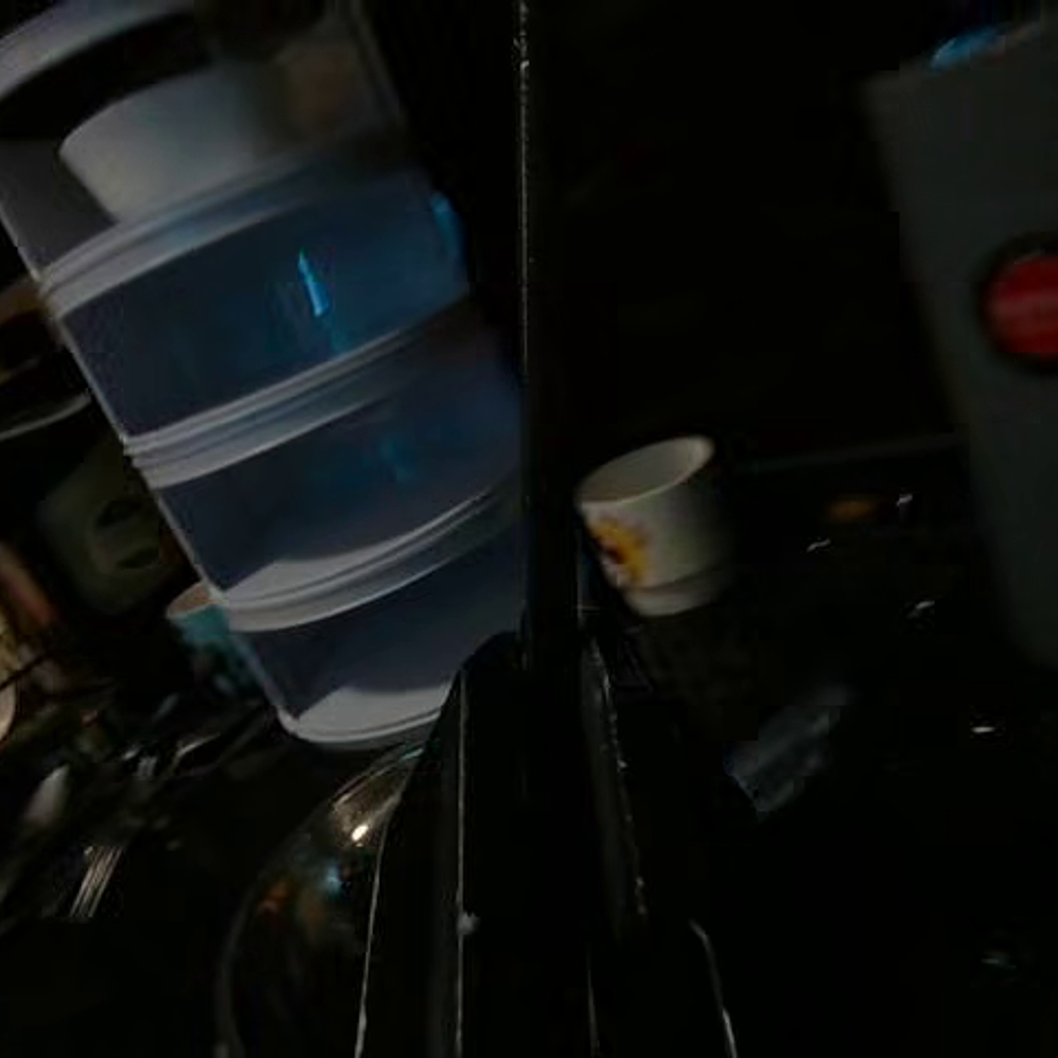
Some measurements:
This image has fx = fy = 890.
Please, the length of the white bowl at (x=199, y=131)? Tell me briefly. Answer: Around 137 mm long.
